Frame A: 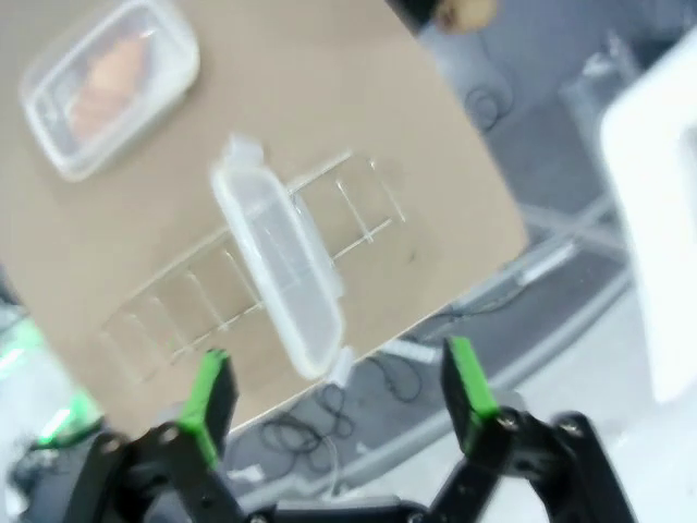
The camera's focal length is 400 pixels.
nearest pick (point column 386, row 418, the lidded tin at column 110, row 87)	lidded tin at column 110, row 87
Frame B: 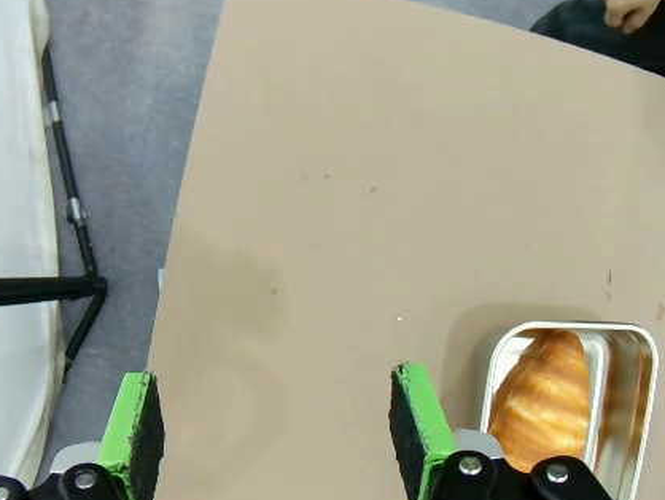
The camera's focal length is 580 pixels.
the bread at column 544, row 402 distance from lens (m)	0.344
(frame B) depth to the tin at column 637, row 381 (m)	0.353
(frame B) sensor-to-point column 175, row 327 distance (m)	0.389
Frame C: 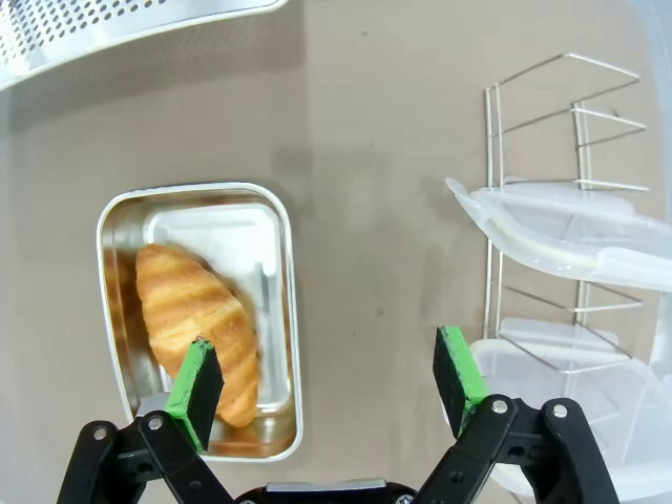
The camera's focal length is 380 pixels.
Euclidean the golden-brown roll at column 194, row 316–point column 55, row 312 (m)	0.160
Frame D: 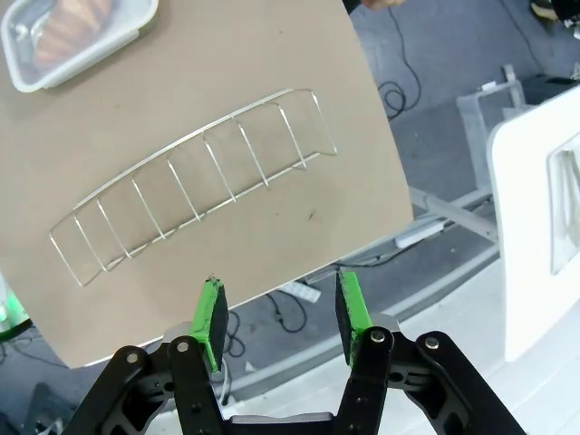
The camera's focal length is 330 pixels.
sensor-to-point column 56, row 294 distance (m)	0.385
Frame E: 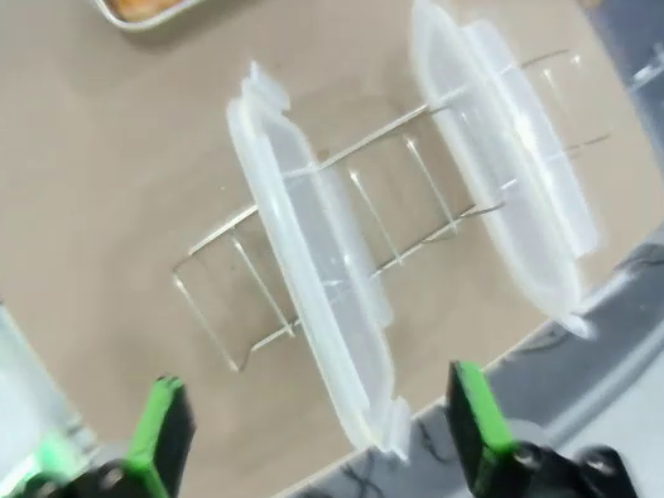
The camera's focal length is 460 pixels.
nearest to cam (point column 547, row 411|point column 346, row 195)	point column 346, row 195
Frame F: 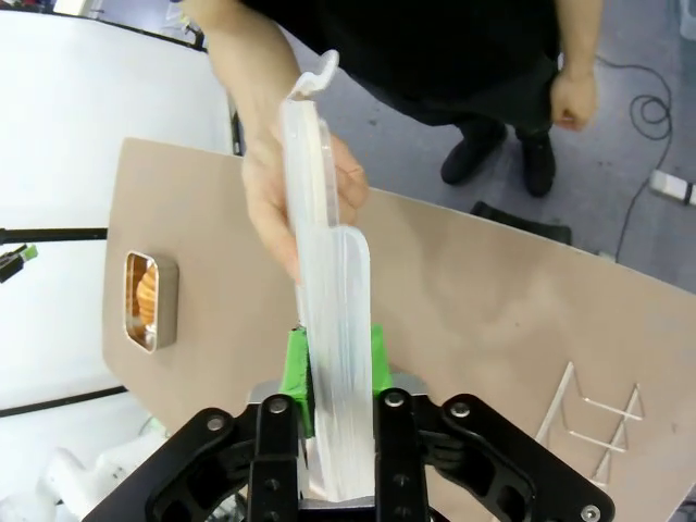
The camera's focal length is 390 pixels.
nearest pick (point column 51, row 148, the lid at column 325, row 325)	lid at column 325, row 325
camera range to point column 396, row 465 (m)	0.083
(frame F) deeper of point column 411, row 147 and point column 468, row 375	point column 411, row 147
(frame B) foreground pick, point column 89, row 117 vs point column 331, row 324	point column 331, row 324
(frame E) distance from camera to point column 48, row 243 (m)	0.324
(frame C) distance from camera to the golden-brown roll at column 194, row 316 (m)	0.238
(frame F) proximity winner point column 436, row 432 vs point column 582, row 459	point column 436, row 432
